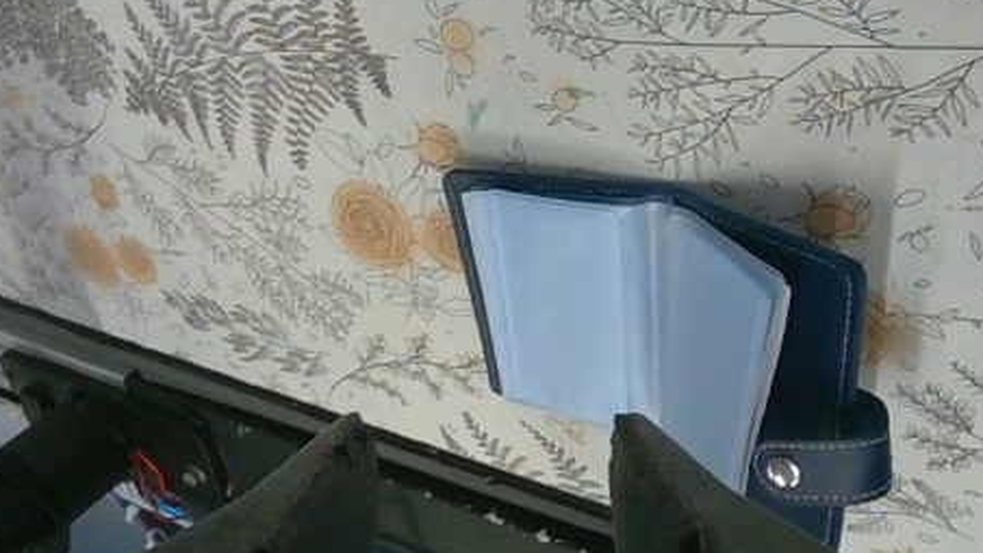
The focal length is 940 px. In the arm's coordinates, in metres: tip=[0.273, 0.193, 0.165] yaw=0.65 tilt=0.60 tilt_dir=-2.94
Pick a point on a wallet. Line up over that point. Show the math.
Wallet: pixel (816, 460)
Going straight down, the gripper lands at: (799, 83)
Gap right in the image ≈ 0.036 m
Gap up in the image ≈ -0.085 m
Image right, in the arm's axes = (cos(yaw), sin(yaw)) = (cos(0.65), sin(0.65)) = (0.796, 0.605)
Image up, in the arm's axes = (-sin(yaw), cos(yaw)) = (-0.605, 0.796)
Move = gap right × image right + gap up × image up = 0.036 × (0.796, 0.605) + (-0.085) × (-0.605, 0.796) = (0.080, -0.046) m
Target = tip + move = (0.273, 0.193) + (0.080, -0.046) = (0.353, 0.147) m
Length of the move = √(0.080² + (-0.046)²) = 0.092 m
Lined up before moving (within 0.02 m)? 0.092 ≥ 0.02, so no
